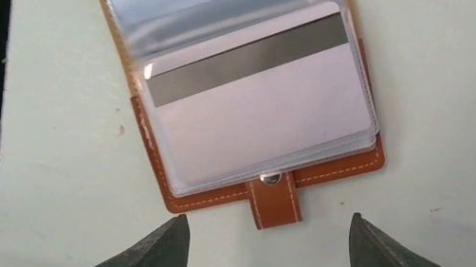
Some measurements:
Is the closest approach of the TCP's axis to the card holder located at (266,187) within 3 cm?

yes

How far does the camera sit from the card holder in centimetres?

approximately 18.3 cm

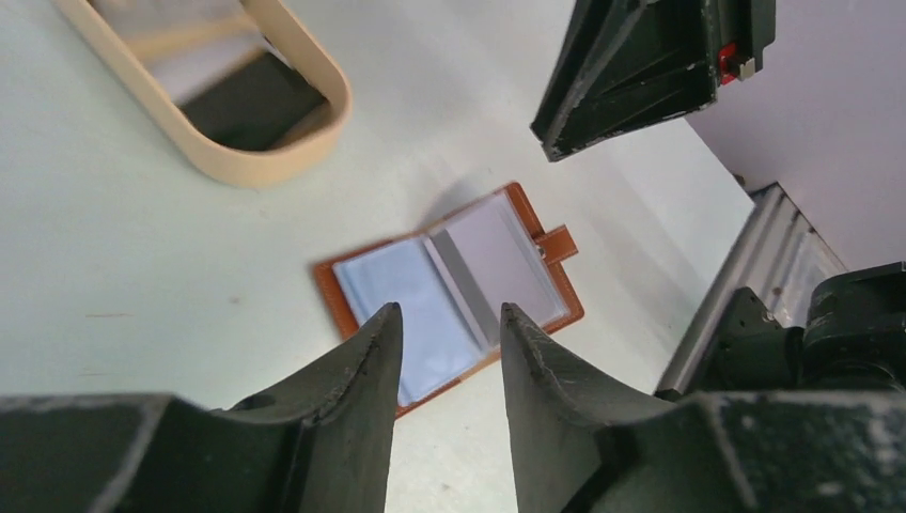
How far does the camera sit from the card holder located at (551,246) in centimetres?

approximately 29.5 cm

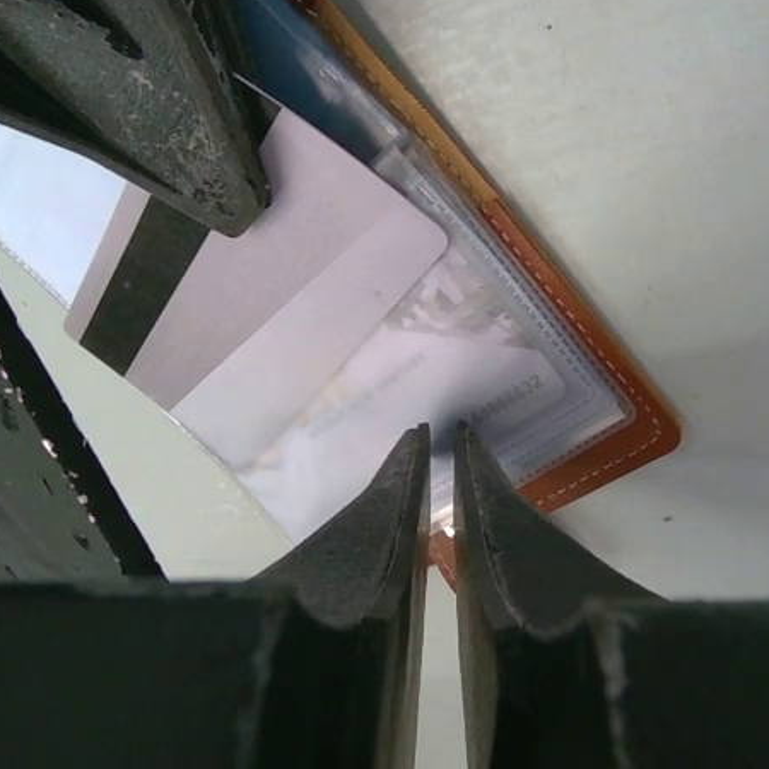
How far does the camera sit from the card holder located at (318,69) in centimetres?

approximately 12.3 cm

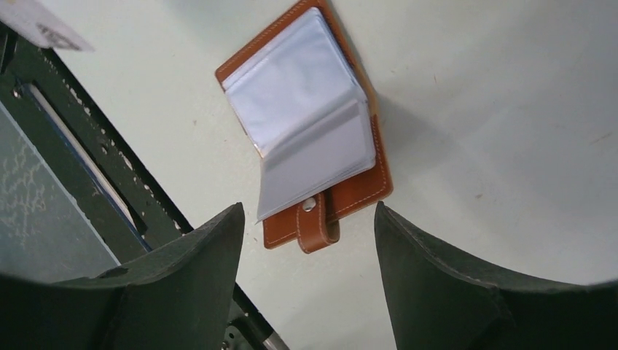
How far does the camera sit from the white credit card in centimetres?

approximately 18.4 cm

